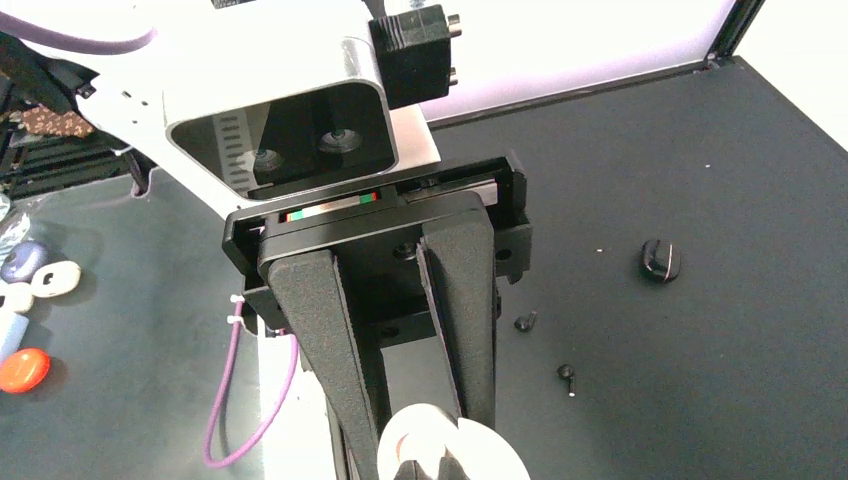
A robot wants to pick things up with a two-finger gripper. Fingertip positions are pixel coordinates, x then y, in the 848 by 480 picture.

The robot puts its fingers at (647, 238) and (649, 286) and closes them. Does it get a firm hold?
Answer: Yes

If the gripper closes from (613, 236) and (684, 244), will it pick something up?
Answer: No

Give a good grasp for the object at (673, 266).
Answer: [[630, 258], [684, 269]]

